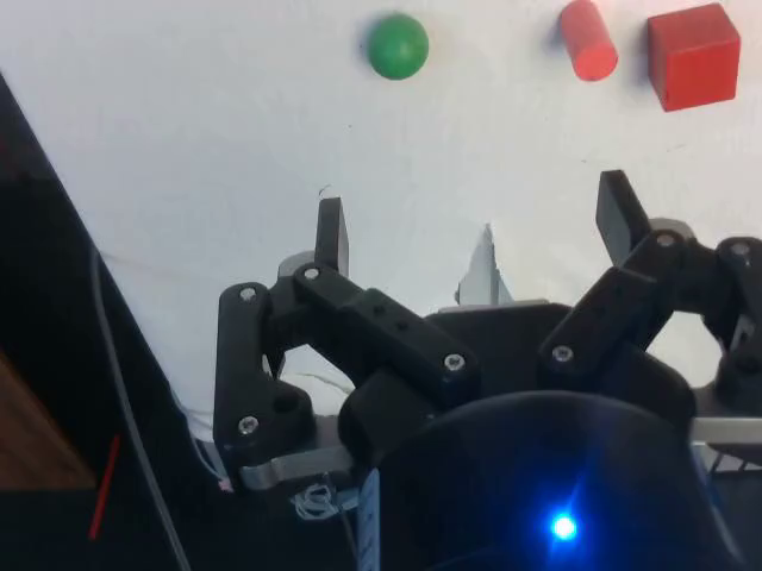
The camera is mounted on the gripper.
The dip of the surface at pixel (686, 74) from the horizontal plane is 3 degrees.
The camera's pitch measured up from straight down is 47 degrees.
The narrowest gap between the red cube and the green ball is 15.6 cm.
